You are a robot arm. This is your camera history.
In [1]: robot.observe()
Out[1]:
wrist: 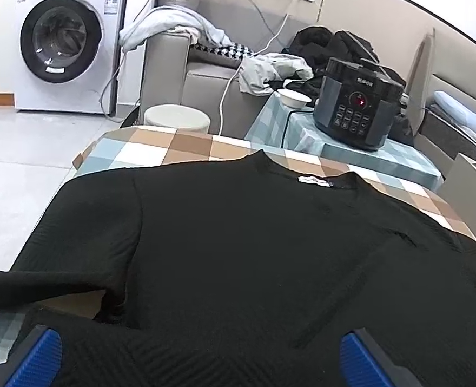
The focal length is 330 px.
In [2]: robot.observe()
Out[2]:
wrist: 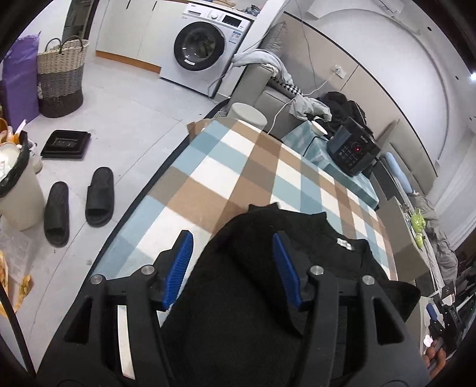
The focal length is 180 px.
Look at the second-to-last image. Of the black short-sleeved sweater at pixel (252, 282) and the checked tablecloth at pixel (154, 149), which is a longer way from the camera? My answer is the checked tablecloth.
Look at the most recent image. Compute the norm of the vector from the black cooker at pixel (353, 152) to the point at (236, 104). The distance is about 83.0 centimetres.
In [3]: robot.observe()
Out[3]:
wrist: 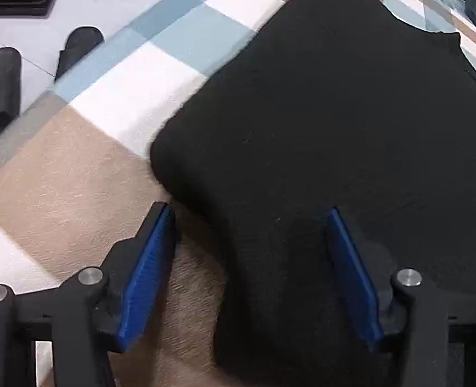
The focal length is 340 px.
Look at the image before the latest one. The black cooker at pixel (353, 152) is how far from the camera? Maybe 75.9 centimetres.
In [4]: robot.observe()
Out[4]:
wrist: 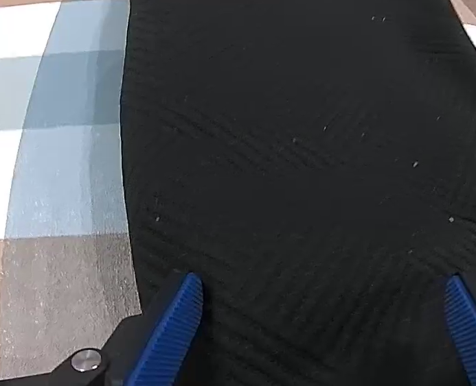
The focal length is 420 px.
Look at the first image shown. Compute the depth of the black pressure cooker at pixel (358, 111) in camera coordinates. Approximately 97.3 centimetres.
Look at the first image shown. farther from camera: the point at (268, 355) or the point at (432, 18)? My answer is the point at (432, 18).
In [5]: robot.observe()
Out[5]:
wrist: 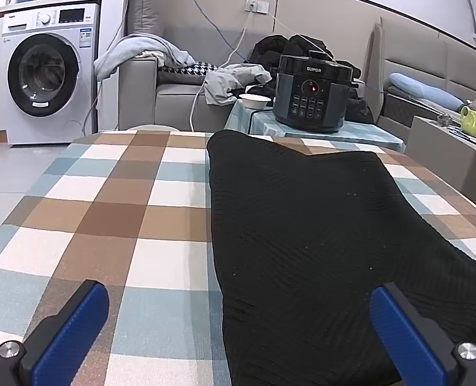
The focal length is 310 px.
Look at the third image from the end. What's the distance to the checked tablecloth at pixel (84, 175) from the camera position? Approximately 12.9 centimetres.
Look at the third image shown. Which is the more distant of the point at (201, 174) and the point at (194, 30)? The point at (194, 30) is further.
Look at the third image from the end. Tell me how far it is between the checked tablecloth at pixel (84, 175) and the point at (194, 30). About 11.7 centimetres, straight-line.
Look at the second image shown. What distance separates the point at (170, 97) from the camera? Maybe 127.7 centimetres.
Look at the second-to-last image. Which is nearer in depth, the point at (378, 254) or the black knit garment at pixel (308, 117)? The point at (378, 254), by the look of it.
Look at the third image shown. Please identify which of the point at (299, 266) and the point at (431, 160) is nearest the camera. The point at (299, 266) is nearer the lens.
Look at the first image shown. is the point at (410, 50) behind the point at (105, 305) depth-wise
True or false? True
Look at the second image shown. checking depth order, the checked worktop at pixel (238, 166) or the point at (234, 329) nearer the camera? The point at (234, 329) is in front.
